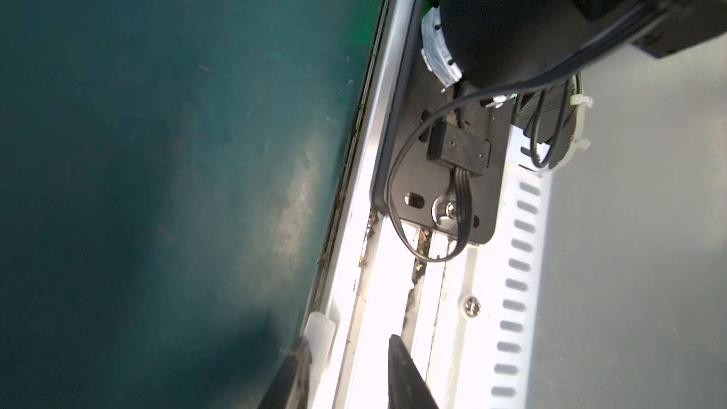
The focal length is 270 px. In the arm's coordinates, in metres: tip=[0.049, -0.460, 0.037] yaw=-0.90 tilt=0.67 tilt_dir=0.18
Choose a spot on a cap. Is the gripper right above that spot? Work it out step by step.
Cap: at (319, 330)
Spot straight below the gripper: (331, 315)
Offset right in the image ≈ -0.005 m
Offset up in the image ≈ -0.005 m
Image right, in the arm's axes = (cos(yaw), sin(yaw)) = (cos(-0.90), sin(-0.90)) = (0.622, -0.783)
Image up, in the arm's axes = (-sin(yaw), cos(yaw)) = (0.783, 0.622)
Move = offset right × image right + offset up × image up = -0.005 × (0.622, -0.783) + (-0.005) × (0.783, 0.622) = (-0.007, 0.001) m
Goal = tip + move = (0.049, -0.460) + (-0.007, 0.001) = (0.042, -0.459) m
Length of the move = √((-0.007)² + 0.001²) = 0.007 m
Lined up (within 0.02 m)? 0.007 < 0.02, so yes
